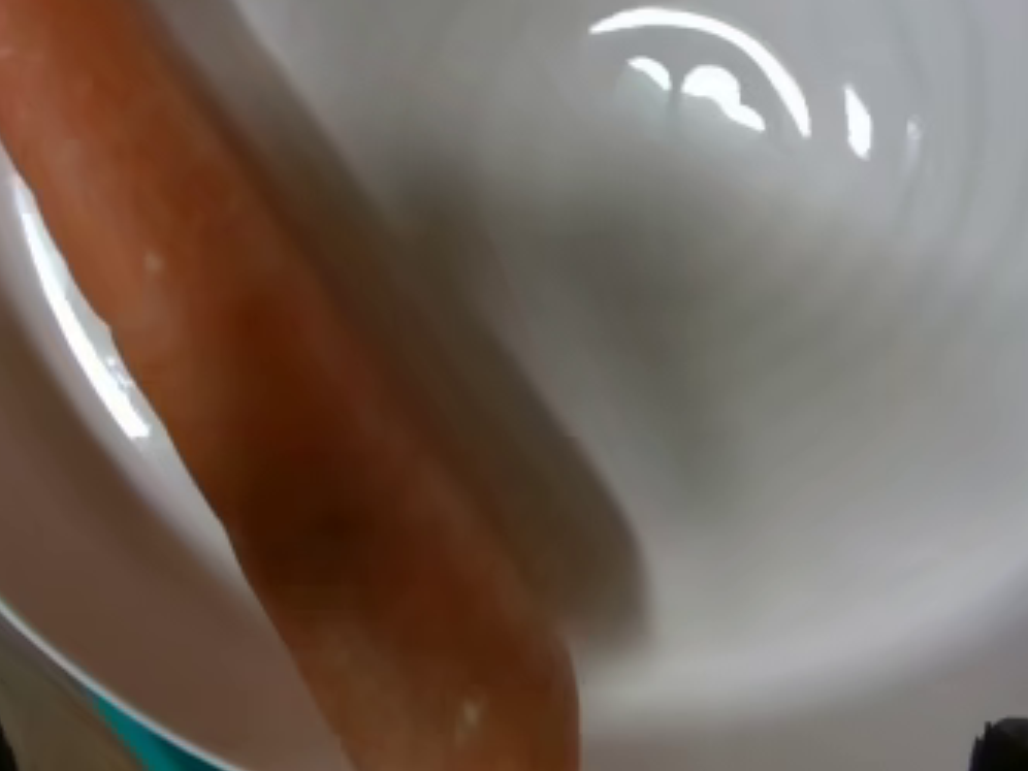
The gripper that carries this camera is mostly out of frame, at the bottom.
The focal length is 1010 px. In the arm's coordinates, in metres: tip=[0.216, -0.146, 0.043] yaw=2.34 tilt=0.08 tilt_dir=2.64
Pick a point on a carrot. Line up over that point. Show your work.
Carrot: pixel (376, 555)
Spot straight below the gripper: (470, 623)
Offset right in the image: about -0.011 m
Offset up in the image: about 0.009 m
Image right, in the arm's axes = (cos(yaw), sin(yaw)) = (cos(2.34), sin(2.34)) = (-0.696, 0.718)
Image up, in the arm's axes = (-sin(yaw), cos(yaw)) = (-0.718, -0.696)
Move = offset right * image right + offset up * image up = -0.011 * (-0.696, 0.718) + 0.009 * (-0.718, -0.696) = (0.001, -0.014) m
Goal = tip + move = (0.216, -0.146) + (0.001, -0.014) = (0.217, -0.160) m
Distance to move = sqrt(0.001^2 + (-0.014)^2) = 0.014 m
Lined up before the move (within 0.02 m)? 0.014 < 0.02, so yes
